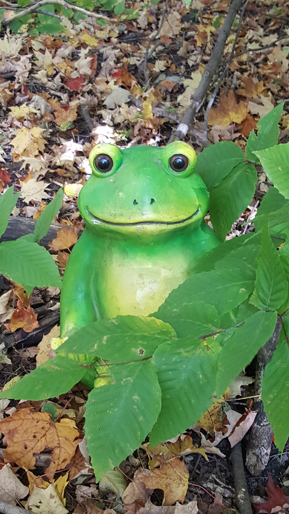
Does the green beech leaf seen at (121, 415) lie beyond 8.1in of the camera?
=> Yes.
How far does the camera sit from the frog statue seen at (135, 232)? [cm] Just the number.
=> 68
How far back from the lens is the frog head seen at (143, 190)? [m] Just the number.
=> 0.67
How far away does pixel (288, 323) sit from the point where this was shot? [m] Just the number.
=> 0.51
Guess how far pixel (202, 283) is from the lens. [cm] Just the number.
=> 53
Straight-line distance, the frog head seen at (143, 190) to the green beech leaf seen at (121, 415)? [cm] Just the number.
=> 29
